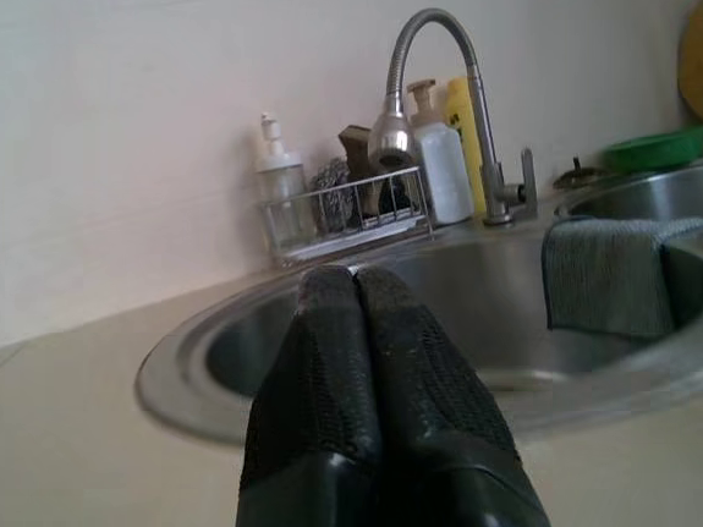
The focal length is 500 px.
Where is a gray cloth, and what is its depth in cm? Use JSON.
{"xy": [604, 278], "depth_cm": 42.8}
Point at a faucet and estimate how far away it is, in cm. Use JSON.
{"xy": [393, 149], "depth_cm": 40.6}
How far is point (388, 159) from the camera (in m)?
0.417
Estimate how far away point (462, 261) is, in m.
0.554
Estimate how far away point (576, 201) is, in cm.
65.4
